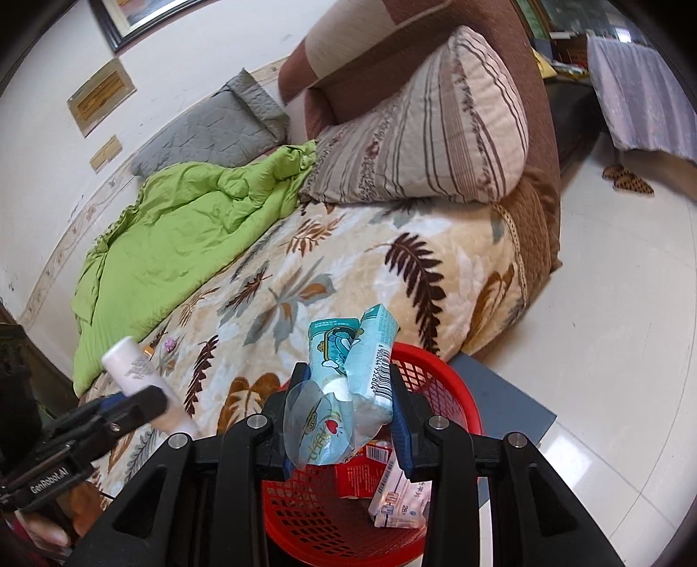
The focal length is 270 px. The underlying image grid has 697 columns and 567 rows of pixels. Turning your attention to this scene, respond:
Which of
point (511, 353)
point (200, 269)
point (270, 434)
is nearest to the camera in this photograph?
point (270, 434)

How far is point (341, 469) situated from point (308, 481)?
0.144 feet

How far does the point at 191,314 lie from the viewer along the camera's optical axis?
1.780ft

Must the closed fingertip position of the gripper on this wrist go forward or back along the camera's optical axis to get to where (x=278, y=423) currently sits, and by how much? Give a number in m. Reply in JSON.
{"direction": "back", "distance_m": 0.048}

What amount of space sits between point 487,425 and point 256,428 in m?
0.329

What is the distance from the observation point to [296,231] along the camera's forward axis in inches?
23.58

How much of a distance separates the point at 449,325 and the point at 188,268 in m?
0.742

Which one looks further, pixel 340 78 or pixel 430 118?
pixel 340 78

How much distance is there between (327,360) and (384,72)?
0.727 metres

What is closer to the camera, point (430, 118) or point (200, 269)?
point (430, 118)

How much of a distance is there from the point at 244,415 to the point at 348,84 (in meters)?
0.888

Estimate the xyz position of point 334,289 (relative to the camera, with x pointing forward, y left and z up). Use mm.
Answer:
(358, 12, 15)

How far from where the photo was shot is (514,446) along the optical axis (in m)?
0.063

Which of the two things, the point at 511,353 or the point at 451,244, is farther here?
the point at 511,353

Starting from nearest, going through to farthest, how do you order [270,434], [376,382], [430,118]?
[270,434]
[376,382]
[430,118]

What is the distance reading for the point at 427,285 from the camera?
1.000 ft

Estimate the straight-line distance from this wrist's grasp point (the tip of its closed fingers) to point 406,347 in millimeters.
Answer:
116

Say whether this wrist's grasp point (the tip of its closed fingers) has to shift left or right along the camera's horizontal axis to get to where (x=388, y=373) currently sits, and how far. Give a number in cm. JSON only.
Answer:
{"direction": "right", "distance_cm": 1.8}

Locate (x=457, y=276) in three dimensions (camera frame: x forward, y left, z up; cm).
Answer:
(30.9, -14.0, 3.1)

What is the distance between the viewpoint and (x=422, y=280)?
30.8cm

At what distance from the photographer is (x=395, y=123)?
410 millimetres

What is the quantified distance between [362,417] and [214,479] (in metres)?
0.059

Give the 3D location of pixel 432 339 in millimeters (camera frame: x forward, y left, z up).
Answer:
(319, -111, -47)

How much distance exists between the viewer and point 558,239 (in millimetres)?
382

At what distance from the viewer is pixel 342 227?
1.618 feet

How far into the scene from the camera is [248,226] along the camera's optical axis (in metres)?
0.715

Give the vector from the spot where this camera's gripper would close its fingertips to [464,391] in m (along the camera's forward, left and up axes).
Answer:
(0.049, -0.089, -0.031)
